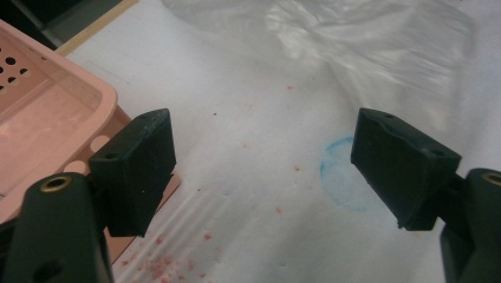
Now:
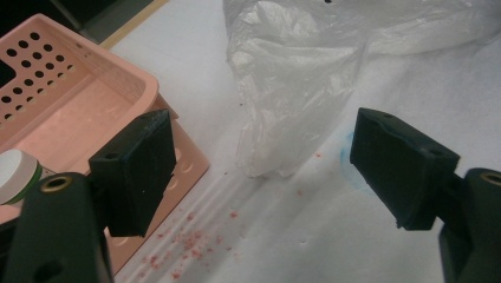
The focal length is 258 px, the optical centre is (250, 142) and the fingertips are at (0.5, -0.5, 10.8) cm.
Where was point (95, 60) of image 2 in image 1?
[50, 66]
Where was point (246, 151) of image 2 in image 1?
[221, 165]
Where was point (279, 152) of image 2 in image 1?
[257, 166]
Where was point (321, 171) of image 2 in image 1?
[301, 186]
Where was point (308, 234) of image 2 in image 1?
[289, 256]
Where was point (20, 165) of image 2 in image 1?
out of view
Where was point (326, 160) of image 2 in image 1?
[306, 174]
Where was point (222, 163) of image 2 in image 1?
[195, 178]
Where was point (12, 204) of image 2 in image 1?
out of view
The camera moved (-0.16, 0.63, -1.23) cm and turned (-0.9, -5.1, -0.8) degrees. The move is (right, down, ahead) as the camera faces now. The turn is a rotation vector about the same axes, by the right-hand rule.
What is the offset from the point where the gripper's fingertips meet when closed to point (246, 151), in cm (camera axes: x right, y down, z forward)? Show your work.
Match in image 1: (221, 165)
Lens distortion: small
Without the rotation = (221, 165) rotated by (0.9, 5.1, 0.8) degrees = (244, 161)
Disparity in y = 161 - 151 = 10 px
Pixels from centre = 161 - 142 = 19 px
Depth = (focal length * move down - pixels from centre * move ahead) / disparity = (258 * 0.63 - 19 * (-1.23)) / 10 = (162.54 - (-23.37)) / 10 = 185.91 / 10 = 18.6 cm
Right of the camera = (x - centre x) * depth / focal length = (246 - 250) * 18.6 / 258 = -0.3 cm
Down from the camera = (y - centre y) * depth / focal length = (151 - 142) * 18.6 / 258 = 0.6 cm
From the fingertips = (right, down, depth) - fingertips = (-0.3, 0.6, 18.6) - (0.5, -0.5, 10.8) = (-0.8, 1.1, 7.8) cm
If I closed now, would that point be between the fingertips? no
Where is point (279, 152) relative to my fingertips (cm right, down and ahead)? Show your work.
Match in image 1: (257, 166)
Lens distortion: small
Without the rotation = (257, 166) rotated by (0.9, 5.1, 0.8) degrees = (280, 162)
Disparity in y = 162 - 152 = 10 px
Pixels from centre = 162 - 142 = 20 px
Depth = (focal length * move down - pixels from centre * move ahead) / disparity = (258 * 0.63 - 20 * (-1.23)) / 10 = (162.54 - (-24.6)) / 10 = 187.14 / 10 = 18.7 cm
Right of the camera = (x - centre x) * depth / focal length = (279 - 250) * 18.7 / 258 = 2.1 cm
Down from the camera = (y - centre y) * depth / focal length = (152 - 142) * 18.7 / 258 = 0.7 cm
From the fingertips = (right, down, depth) - fingertips = (2.1, 0.7, 18.7) - (0.5, -0.5, 10.8) = (1.6, 1.2, 7.9) cm
If I closed now, would that point be between the fingertips? no
